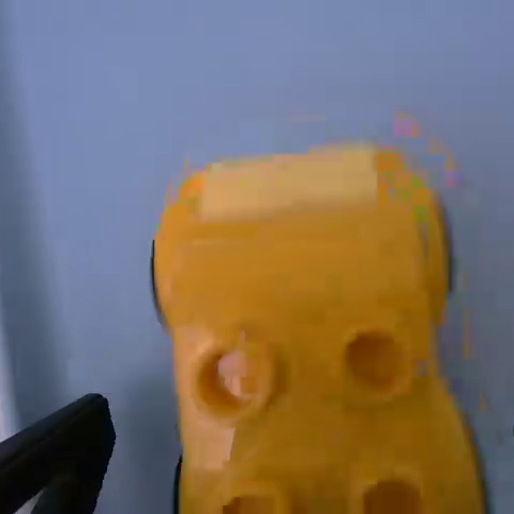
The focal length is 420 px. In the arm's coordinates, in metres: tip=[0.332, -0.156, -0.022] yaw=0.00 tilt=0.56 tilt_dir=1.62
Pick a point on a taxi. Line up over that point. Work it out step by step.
Taxi: at (302, 320)
Spot straight below the gripper: (312, 415)
Error right in the picture ≈ 0.000 m
Error up in the picture ≈ 0.023 m
Picture right, in the arm's axes = (cos(yaw), sin(yaw)) = (cos(0.00), sin(0.00)) = (1.000, 0.000)
Picture up, in the arm's axes = (-sin(yaw), cos(yaw)) = (0.000, 1.000)
Move = error right × picture right + error up × picture up = 0.000 × (1.000, 0.000) + 0.023 × (0.000, 1.000) = (0.000, 0.023) m
New position = tip + move = (0.332, -0.156) + (0.000, 0.023) = (0.332, -0.133) m
Length of the move = √(0.000² + 0.023²) = 0.023 m
Lined up before the move (within 0.02 m)? 0.023 ≥ 0.02, so no
